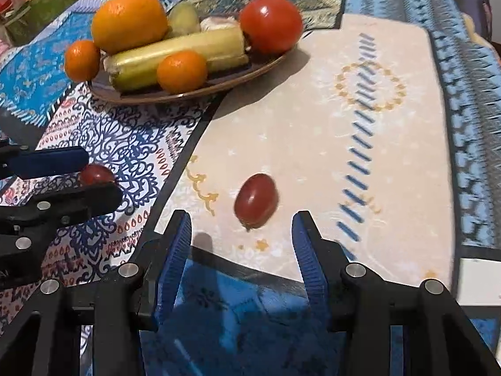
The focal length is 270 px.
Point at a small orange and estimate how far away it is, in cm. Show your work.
Pixel: (182, 72)
Endpoints: (157, 77), (207, 66)
Apparent size = √((207 - 157)² + (77 - 66)²) = 51 px
Actual size ≈ 3.4 cm
Depth = focal length · actual size / apparent size = 270 · 3.4 / 51 = 18.0 cm
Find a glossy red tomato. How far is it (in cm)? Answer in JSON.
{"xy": [273, 26], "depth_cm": 17.5}
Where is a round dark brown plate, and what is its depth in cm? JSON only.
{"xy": [101, 82], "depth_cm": 21.4}
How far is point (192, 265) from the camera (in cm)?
13.0
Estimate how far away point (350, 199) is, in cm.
13.8
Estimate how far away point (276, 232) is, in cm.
13.6
